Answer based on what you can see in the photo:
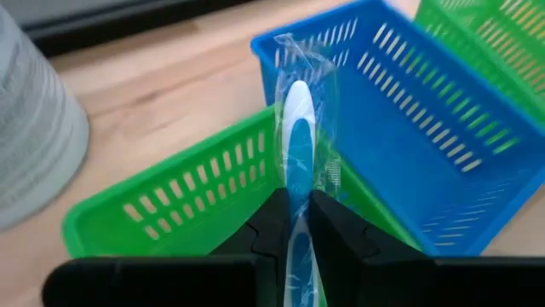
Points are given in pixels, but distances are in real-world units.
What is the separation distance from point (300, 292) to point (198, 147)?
0.073m

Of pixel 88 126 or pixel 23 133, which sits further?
pixel 88 126

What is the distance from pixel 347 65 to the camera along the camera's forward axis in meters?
0.226

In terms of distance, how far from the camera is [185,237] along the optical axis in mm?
155

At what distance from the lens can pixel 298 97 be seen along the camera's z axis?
11.4 cm

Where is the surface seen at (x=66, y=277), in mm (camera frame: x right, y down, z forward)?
(-27, 16, 35)

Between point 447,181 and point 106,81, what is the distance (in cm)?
25.6

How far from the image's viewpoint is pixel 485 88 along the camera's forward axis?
16.5 cm

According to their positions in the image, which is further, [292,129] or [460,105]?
[460,105]

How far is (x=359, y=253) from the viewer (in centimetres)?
6.0

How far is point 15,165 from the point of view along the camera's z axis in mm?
126

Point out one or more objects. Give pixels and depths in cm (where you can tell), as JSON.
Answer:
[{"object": "blue bin", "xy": [443, 170], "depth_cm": 19.7}, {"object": "green bin", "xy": [162, 200]}, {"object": "wrapped toothbrush", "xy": [297, 146], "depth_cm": 10.8}]

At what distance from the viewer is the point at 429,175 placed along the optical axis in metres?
0.195

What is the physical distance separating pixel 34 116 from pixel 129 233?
71mm

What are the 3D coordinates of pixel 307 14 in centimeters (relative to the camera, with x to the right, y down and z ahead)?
(3.2, -13.5, 26.3)

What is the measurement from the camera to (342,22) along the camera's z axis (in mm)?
189

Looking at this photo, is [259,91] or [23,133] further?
[259,91]

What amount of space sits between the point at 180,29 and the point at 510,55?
0.974ft
